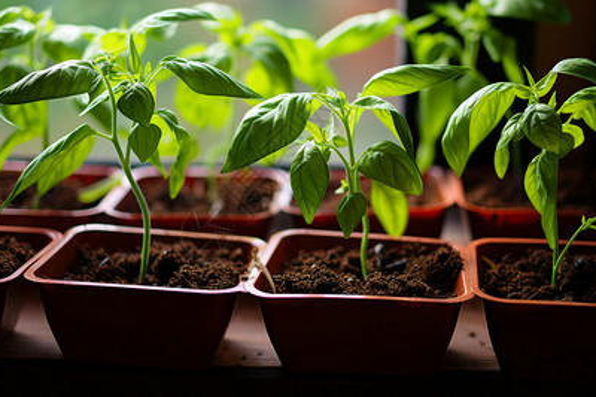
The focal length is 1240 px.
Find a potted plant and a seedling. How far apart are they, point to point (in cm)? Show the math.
Potted plant: at (143, 144), depth ≈ 45.1 cm
Seedling: at (127, 105), depth ≈ 44.3 cm
Difference in the image plane ≈ 1.5 cm
Depth difference = 45.1 - 44.3 = 0.8 cm
Straight-line distance = √(difference in the image plane² + depth difference²) = √(1.5² + 0.8²) = 1.7 cm
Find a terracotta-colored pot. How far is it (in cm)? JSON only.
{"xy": [133, 305], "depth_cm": 46.4}
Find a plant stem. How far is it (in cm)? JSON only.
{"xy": [131, 182], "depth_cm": 47.8}
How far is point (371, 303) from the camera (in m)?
0.45
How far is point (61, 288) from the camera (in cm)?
46.6
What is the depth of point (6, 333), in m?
0.51
